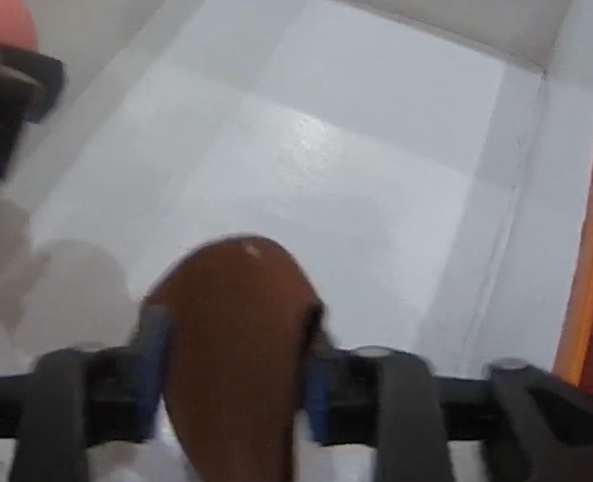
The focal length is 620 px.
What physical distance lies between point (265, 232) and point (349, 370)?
0.156 meters

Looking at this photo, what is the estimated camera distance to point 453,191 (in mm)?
268

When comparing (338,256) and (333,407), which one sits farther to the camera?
(338,256)

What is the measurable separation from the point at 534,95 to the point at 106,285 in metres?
0.220

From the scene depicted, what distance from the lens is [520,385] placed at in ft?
0.296

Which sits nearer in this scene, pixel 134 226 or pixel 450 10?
pixel 134 226

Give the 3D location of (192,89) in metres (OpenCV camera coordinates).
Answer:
(-0.048, -0.071, 0.290)

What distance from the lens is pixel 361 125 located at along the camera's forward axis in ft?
0.930

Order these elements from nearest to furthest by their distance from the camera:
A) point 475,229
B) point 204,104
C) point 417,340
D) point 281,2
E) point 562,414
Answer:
point 562,414, point 417,340, point 475,229, point 204,104, point 281,2

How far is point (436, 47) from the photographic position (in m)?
0.310

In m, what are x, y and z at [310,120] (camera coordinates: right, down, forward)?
(0.006, -0.054, 0.283)

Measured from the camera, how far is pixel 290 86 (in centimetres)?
29.3

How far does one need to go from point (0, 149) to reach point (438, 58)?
250mm

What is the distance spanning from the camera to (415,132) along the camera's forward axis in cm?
28.2

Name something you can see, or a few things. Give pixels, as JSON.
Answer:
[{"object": "white box", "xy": [573, 6]}]

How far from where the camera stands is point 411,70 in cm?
30.1

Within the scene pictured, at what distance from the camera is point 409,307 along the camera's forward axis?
241 millimetres

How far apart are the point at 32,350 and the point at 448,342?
0.155 meters
